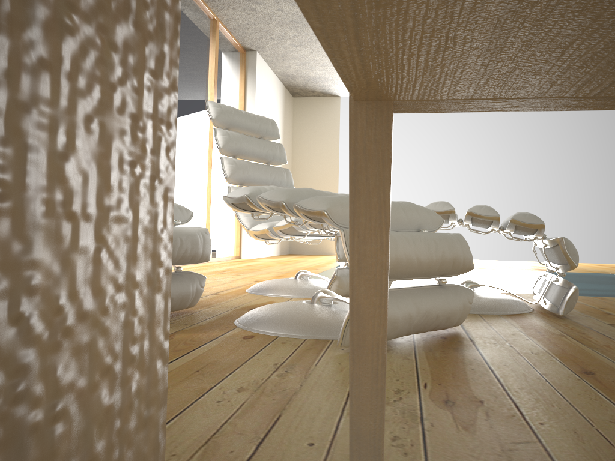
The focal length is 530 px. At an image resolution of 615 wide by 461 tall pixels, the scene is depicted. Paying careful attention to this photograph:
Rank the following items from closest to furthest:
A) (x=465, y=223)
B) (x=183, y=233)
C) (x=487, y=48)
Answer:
(x=487, y=48) → (x=183, y=233) → (x=465, y=223)

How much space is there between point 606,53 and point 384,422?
32 cm

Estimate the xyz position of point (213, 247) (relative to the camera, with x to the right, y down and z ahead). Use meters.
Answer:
(-0.95, 0.33, 5.38)

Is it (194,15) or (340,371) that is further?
(194,15)

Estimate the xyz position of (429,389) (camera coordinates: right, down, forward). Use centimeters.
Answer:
(23, 33, 99)

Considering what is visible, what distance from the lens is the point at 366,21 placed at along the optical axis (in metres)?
0.27

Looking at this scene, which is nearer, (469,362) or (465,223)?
(469,362)

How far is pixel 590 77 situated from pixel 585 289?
3.26 m

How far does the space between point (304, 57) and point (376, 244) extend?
20.8 feet

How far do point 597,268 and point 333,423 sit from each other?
6.24m

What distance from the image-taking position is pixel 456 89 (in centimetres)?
39

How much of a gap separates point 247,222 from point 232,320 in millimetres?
876

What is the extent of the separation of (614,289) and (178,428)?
3236mm

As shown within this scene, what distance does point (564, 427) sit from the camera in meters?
0.80

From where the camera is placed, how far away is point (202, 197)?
16.6ft

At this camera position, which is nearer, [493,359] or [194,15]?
[493,359]

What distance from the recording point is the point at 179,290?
1.74 metres

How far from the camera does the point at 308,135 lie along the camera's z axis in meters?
8.28

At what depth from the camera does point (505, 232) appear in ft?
6.96

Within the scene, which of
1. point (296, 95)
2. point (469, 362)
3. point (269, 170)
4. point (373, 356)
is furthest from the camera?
point (296, 95)

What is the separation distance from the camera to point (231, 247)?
595cm

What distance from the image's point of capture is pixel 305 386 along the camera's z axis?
0.99m

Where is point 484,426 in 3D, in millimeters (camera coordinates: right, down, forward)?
(267, 319, 800)
